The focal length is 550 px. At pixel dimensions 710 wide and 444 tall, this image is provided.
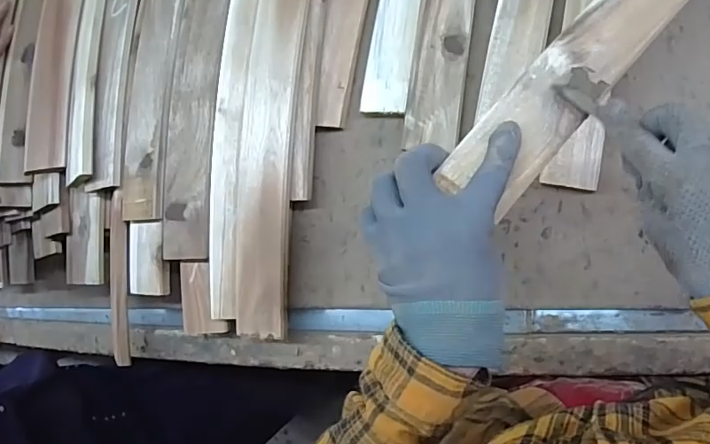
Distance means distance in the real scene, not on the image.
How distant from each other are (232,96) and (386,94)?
5.93 inches

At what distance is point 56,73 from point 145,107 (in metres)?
0.135

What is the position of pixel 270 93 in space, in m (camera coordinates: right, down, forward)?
(-0.083, -0.120, 0.502)

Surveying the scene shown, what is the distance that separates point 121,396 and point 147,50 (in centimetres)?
42.0

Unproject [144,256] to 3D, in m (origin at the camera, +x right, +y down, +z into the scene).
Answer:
(-0.223, 0.029, 0.540)

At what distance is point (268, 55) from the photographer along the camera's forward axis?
1.659 feet

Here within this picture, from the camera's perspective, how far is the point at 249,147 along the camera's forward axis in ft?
1.667

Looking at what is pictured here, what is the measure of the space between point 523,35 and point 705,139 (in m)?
0.237

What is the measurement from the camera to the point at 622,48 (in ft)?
1.048

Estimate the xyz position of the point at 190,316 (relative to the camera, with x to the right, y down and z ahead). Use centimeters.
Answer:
(-17.4, 9.0, 54.2)

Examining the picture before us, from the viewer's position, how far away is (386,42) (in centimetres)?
50.2

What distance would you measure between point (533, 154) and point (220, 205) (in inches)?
12.17

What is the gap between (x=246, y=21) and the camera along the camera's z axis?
51.7 centimetres

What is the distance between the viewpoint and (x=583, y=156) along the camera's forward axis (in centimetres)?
42.6

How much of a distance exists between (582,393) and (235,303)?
12.78 inches

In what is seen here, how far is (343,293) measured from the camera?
1.720 feet

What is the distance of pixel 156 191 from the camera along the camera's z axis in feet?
1.704

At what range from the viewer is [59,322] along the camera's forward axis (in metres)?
0.694
